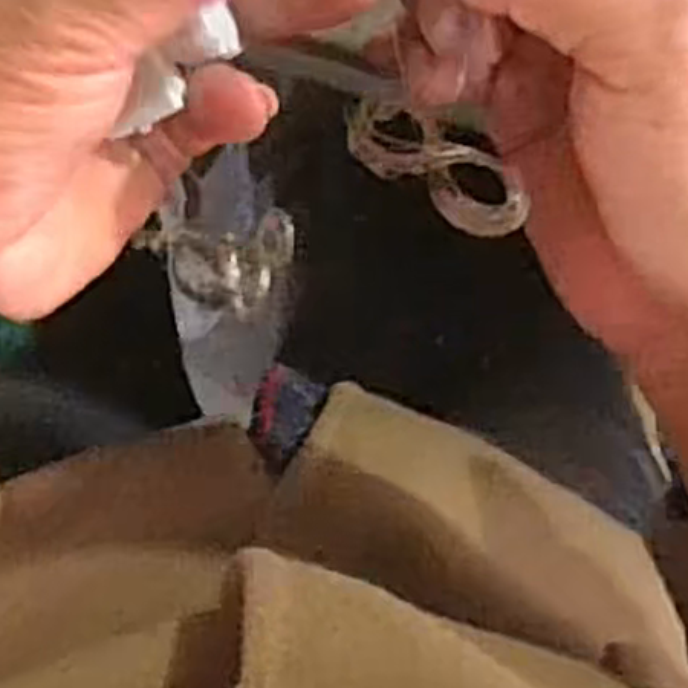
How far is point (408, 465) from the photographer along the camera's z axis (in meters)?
0.401

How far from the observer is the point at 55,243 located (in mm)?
251

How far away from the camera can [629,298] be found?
256mm

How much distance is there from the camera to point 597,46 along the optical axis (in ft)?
0.730

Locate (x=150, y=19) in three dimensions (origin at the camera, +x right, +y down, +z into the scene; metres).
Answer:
(-0.037, -0.062, 0.216)

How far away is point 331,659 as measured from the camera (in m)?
0.213

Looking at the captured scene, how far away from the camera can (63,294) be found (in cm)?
25.6

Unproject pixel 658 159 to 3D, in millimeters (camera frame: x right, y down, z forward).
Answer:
(61, -36, 227)

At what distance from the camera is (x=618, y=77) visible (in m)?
0.223

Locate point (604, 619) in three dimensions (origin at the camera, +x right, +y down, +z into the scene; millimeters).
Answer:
(82, 87, 382)

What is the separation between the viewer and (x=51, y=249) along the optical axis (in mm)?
250

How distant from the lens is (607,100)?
8.89 inches
